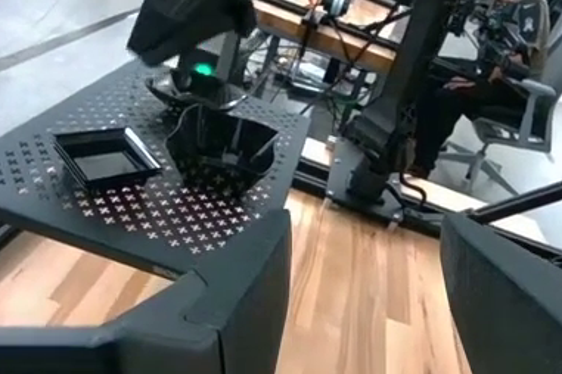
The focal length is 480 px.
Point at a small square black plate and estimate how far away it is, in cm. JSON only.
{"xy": [111, 162], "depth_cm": 38.0}
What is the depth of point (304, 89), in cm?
270.5
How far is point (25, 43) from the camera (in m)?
2.60
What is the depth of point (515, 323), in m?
0.07
